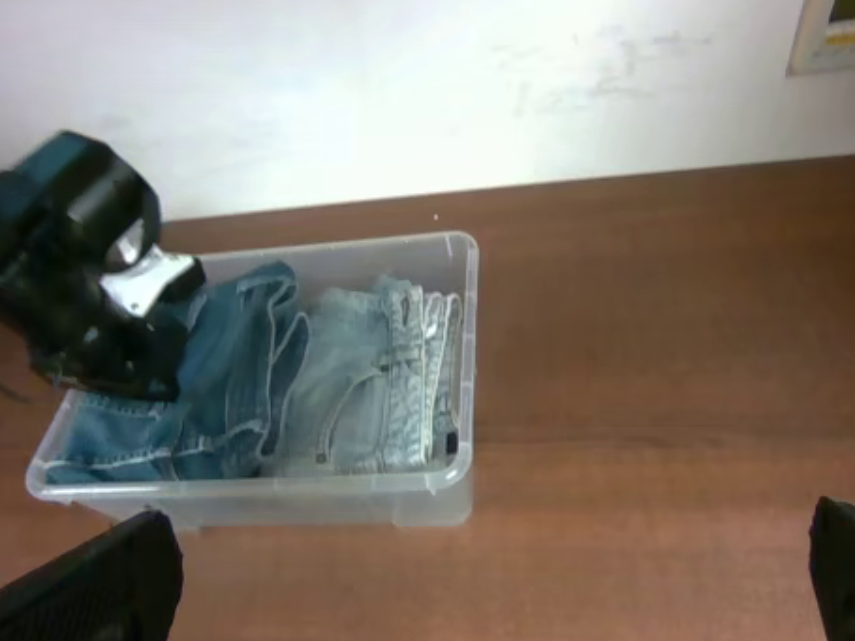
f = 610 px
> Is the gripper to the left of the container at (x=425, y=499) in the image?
no
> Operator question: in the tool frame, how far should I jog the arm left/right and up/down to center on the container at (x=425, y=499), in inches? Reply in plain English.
In the gripper's own frame, pointing the fingers straight at the container at (x=425, y=499) calls for a shift of 1.5 inches to the left and 10.6 inches down.
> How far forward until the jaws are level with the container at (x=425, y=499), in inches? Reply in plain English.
The forward offset of the container at (x=425, y=499) from the gripper's fingertips along the gripper's axis is 12.7 inches.
